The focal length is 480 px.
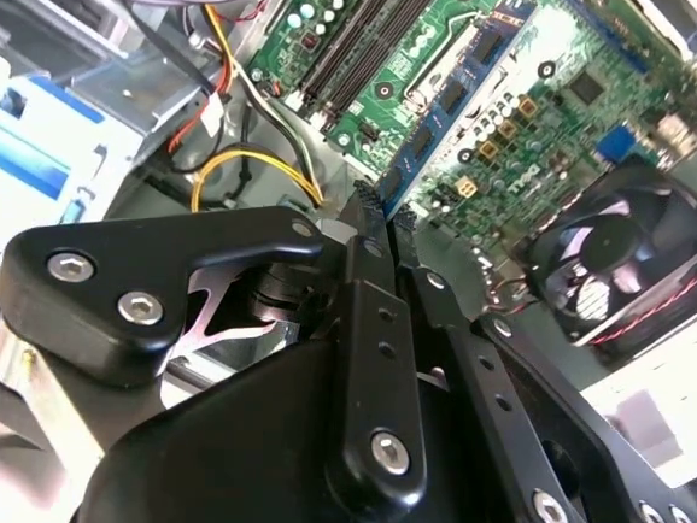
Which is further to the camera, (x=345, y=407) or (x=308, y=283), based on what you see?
(x=308, y=283)

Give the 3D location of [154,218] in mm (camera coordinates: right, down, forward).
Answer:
(-38, -8, 92)

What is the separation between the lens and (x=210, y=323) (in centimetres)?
10.2

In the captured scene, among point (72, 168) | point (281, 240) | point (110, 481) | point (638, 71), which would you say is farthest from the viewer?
point (638, 71)

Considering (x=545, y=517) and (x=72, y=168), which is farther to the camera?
(x=72, y=168)

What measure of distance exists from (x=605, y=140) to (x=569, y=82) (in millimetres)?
51

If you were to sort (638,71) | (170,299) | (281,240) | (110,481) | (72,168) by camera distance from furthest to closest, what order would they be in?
(638,71) → (72,168) → (281,240) → (170,299) → (110,481)

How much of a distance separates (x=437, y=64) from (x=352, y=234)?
0.700 feet

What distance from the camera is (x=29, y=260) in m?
0.07

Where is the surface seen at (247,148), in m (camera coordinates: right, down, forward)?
(-0.066, -0.074, 0.313)

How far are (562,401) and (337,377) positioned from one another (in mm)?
52

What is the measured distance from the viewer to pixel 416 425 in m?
0.07

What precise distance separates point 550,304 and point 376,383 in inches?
9.34

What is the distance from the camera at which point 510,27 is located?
0.466 ft

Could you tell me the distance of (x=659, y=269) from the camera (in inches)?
9.35

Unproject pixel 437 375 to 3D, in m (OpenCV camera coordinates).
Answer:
(0.018, 0.023, 0.097)

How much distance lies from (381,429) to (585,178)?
0.34 metres

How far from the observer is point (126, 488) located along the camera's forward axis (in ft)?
0.17

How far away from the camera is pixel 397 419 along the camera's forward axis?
70mm

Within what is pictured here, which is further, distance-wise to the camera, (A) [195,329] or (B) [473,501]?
(A) [195,329]

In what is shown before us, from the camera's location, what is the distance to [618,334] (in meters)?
0.24

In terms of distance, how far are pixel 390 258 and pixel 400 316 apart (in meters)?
0.03

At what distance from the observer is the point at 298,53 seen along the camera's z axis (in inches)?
11.93
